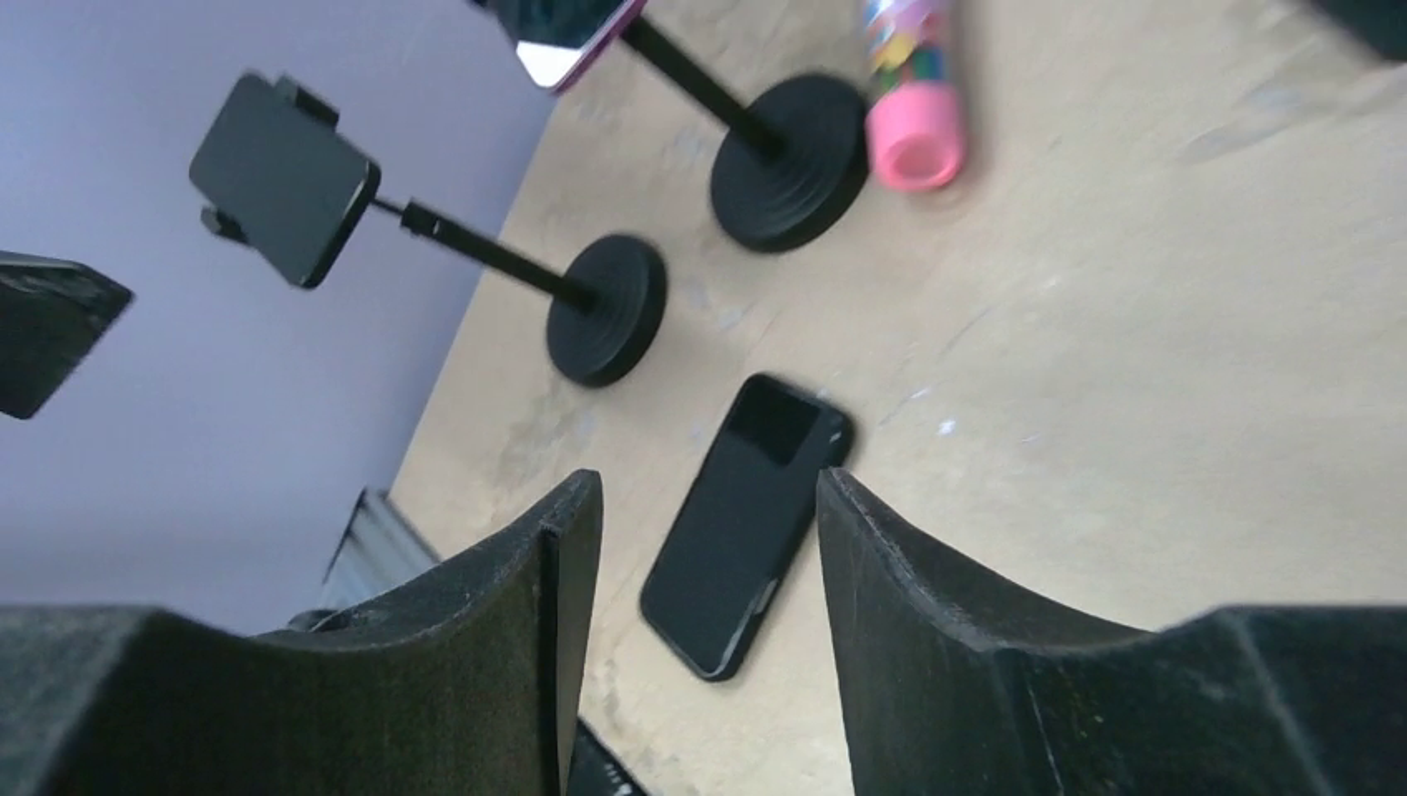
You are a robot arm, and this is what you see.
How big is the phone located at (x=783, y=438) along its longest side? Tell me briefly.
=> Roughly 15.0 centimetres at its longest.
dist the pink bottle located at (x=916, y=115) to the black stand located at (x=793, y=158)? Tell me briefly.
=> Roughly 9.1 centimetres.
Which is farther from the spot the photo was taken from, the pink bottle located at (x=916, y=115) or the black stand located at (x=793, y=158)? Tell me briefly.
=> The black stand is farther.
